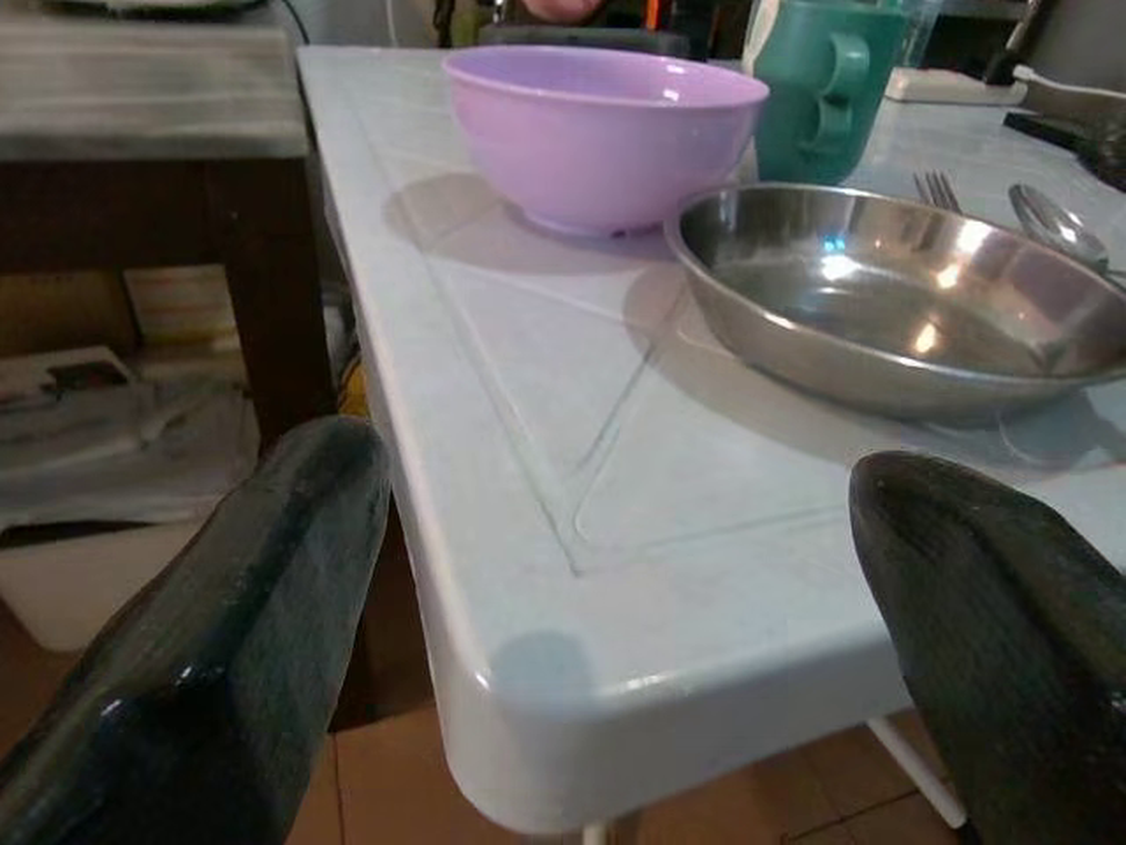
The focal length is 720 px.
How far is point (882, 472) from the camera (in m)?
0.094
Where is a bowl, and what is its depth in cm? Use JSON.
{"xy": [595, 139], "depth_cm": 26.9}
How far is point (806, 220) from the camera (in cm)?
29.6
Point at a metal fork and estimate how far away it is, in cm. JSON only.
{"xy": [933, 183], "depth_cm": 38.3}
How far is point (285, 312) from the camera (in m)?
0.520
